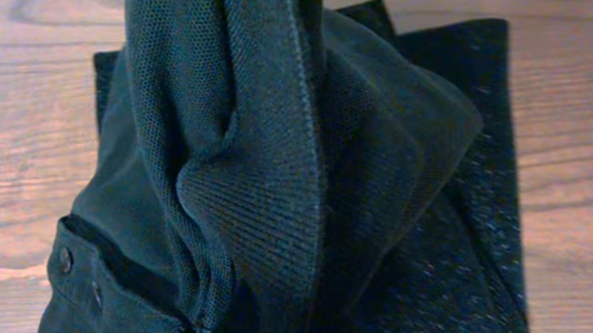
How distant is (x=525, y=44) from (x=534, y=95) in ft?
0.141

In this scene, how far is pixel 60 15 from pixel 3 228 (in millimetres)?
203

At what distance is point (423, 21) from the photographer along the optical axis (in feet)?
0.888

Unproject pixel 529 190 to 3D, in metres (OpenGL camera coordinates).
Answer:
(0.173, -0.018, -0.243)

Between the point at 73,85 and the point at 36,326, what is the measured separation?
208 mm

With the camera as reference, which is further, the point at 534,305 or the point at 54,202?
the point at 54,202

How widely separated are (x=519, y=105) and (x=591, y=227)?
3.95 inches

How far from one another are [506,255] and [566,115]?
0.391 feet

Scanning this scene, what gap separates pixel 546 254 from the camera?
0.235 meters

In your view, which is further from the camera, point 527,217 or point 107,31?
point 107,31

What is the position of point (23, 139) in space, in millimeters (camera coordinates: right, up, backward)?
(-248, 24, -289)

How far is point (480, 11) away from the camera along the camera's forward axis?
26.8 cm

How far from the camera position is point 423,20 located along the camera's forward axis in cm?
27.1

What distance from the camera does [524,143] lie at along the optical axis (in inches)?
9.77

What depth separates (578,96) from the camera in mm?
251

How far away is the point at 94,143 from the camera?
0.923ft

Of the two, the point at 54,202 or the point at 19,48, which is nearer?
the point at 54,202

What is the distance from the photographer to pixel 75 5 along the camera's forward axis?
0.307 metres

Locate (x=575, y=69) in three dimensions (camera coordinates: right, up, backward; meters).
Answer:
(0.216, 0.075, -0.254)

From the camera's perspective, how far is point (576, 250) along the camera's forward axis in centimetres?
23.3

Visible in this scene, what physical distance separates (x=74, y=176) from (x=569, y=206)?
0.395 meters

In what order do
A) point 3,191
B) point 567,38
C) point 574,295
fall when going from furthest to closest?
point 3,191 → point 567,38 → point 574,295

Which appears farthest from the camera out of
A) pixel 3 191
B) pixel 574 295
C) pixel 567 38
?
pixel 3 191
